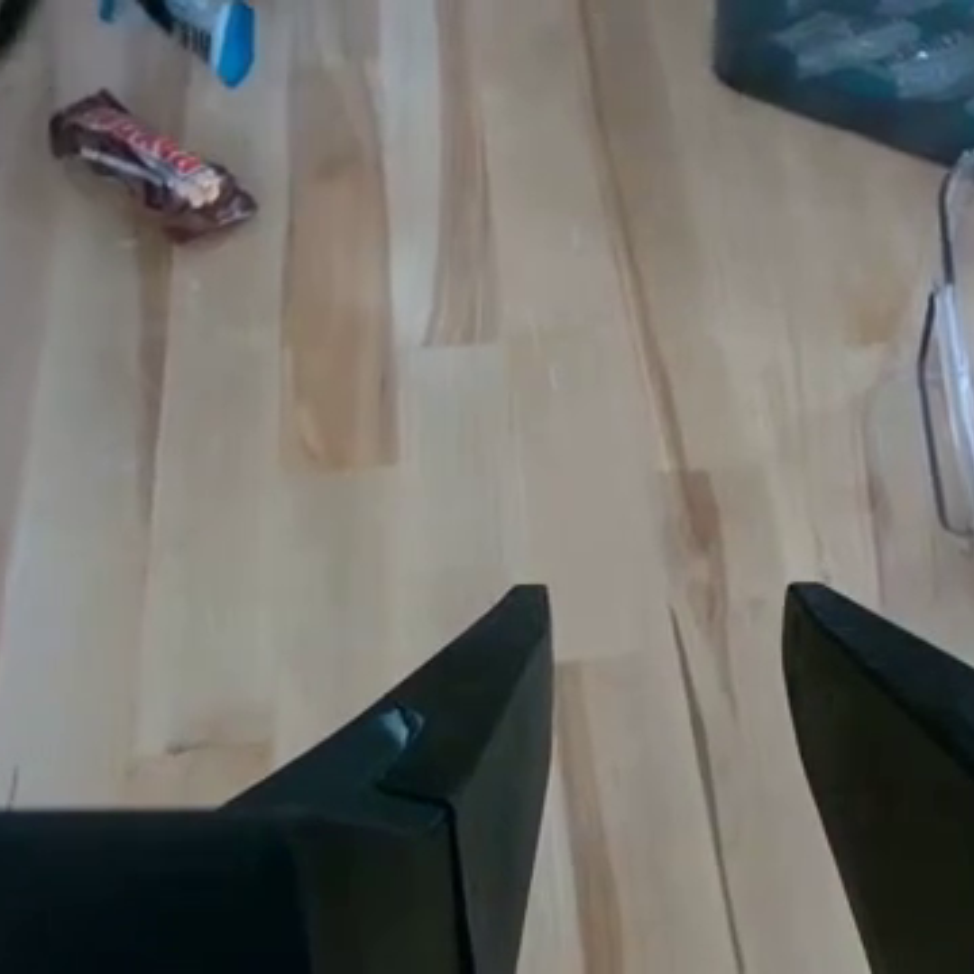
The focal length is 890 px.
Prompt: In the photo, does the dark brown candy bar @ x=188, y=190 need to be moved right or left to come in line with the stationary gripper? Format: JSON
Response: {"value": "right"}

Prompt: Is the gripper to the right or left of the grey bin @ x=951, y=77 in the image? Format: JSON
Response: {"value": "left"}

